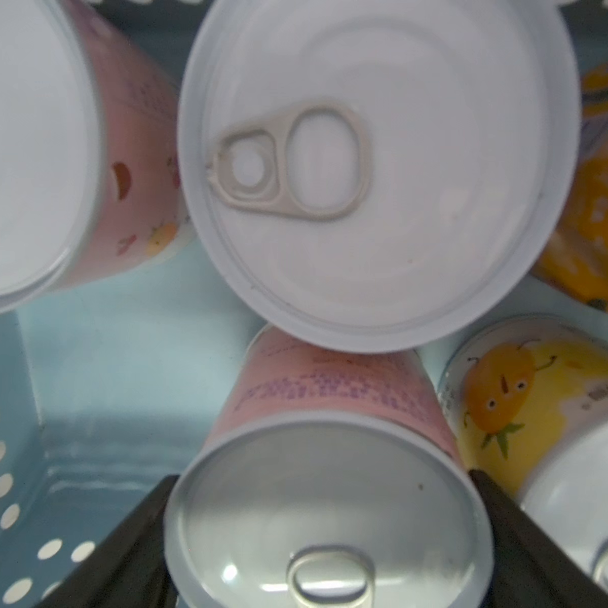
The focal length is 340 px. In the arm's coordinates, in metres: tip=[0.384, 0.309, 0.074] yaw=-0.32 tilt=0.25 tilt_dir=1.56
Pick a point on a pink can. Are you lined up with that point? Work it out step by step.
Pink can: at (325, 506)
Where the gripper would land: (322, 491)
Error right in the image ≈ 0.002 m
Error up in the image ≈ 0.015 m, ignoring height (the point only appears below the landing spot because of the viewpoint)
Image right, in the arm's axes = (cos(yaw), sin(yaw)) = (cos(-0.32), sin(-0.32)) = (0.949, -0.315)
Image up, in the arm's axes = (-sin(yaw), cos(yaw)) = (0.315, 0.949)
Move = error right × image right + error up × image up = 0.002 × (0.949, -0.315) + 0.015 × (0.315, 0.949) = (0.007, 0.014) m
Goal = tip + move = (0.384, 0.309) + (0.007, 0.014) = (0.391, 0.323) m
Distance to move = √(0.007² + 0.014²) = 0.016 m
Lined up (within 0.02 m)? 0.016 < 0.02, so yes
